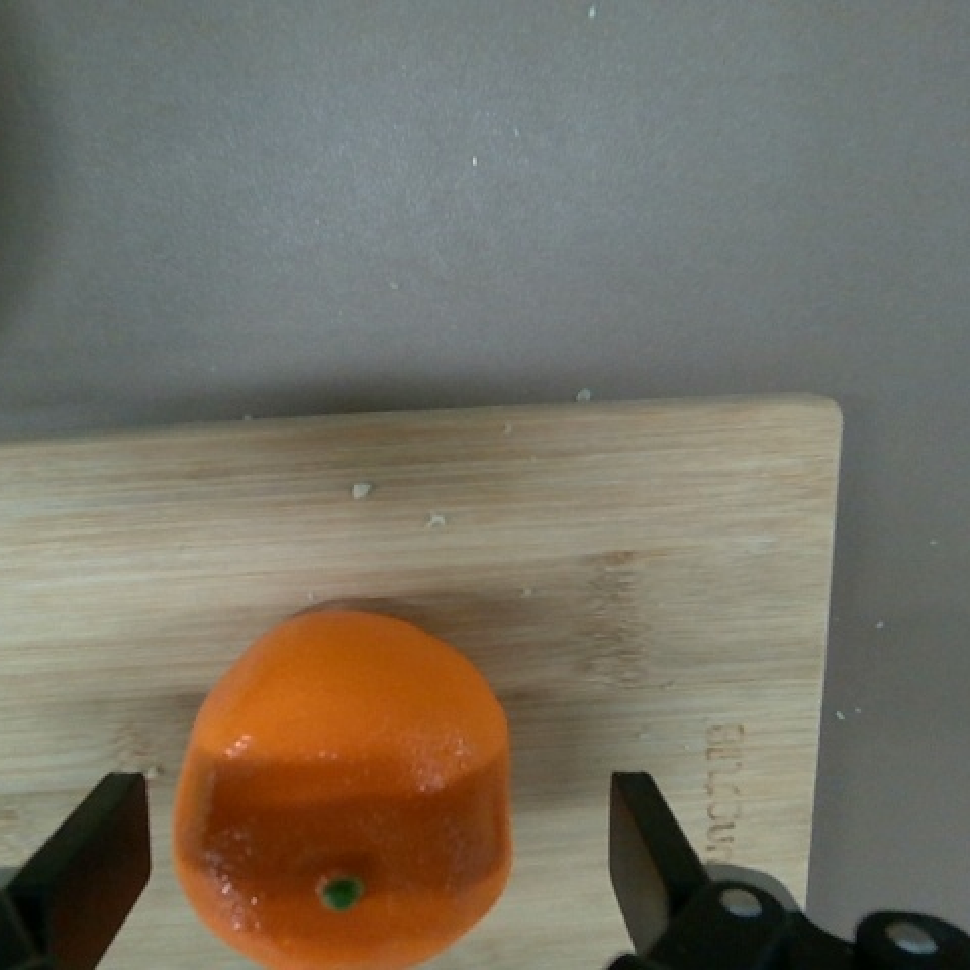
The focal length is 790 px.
Q1. Which way do you shift the gripper sideways to narrow the gap between it and the wooden cutting board near (623, 556)?
A1. Right

Q2. Which way must the wooden cutting board near (623, 556) move to reach the orange near (340, 813), left or right?
A2. Left

Q3. Toward the orange near (340, 813) in the image: is the wooden cutting board near (623, 556) moved up or down?
A3. Down

